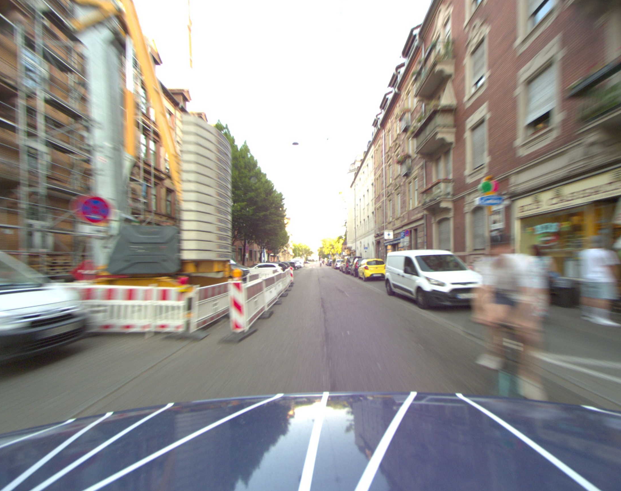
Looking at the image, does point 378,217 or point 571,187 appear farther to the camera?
point 378,217

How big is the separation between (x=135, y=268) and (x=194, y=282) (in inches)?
86.8

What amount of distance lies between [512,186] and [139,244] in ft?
40.4

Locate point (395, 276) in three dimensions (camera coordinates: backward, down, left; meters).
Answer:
(-9.29, 1.15, -3.18)

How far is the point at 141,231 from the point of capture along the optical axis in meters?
7.75

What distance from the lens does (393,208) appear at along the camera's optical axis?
2383 centimetres

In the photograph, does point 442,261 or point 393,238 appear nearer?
point 442,261

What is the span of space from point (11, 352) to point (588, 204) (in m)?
11.7

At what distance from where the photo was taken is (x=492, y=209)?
9.97 m

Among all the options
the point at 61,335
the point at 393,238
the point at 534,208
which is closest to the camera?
the point at 61,335

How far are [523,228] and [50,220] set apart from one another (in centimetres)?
1938

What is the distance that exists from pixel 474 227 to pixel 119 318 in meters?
14.1

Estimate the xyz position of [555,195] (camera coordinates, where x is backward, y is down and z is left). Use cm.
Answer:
(-722, -146, -718)

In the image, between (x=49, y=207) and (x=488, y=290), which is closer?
(x=488, y=290)

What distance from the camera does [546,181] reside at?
25.0 feet

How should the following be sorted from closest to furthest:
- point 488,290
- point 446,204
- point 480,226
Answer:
point 488,290, point 480,226, point 446,204

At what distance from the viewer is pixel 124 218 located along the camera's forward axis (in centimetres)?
864

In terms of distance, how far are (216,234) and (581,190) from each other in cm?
1024

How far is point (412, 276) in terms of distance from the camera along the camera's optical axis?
7.92 metres

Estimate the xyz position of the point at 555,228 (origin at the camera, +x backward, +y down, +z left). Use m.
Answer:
(-7.26, -0.50, -7.29)

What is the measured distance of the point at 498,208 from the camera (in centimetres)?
925

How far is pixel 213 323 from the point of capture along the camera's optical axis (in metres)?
6.65

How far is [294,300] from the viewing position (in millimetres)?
11058
